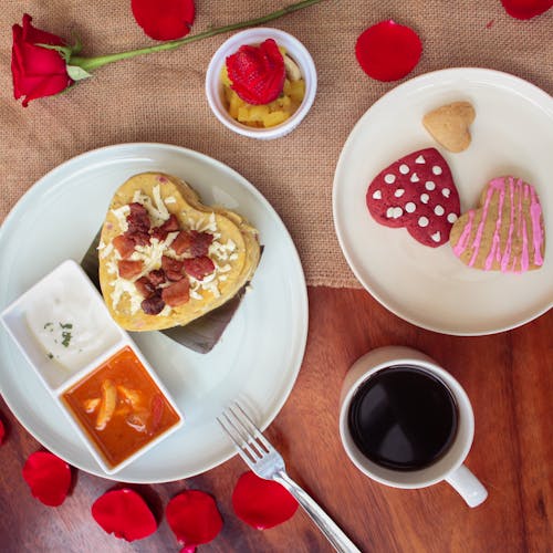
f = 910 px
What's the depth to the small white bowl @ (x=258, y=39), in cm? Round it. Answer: approx. 65 cm
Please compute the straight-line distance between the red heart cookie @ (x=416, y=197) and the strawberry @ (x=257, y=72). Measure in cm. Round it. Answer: approx. 14 cm
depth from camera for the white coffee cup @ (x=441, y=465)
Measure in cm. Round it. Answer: approx. 62 cm
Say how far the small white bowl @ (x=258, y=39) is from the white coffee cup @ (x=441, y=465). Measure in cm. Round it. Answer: approx. 33 cm
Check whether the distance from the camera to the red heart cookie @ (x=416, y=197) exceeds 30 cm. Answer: yes
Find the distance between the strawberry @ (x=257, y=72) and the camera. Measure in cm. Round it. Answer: approx. 61 cm
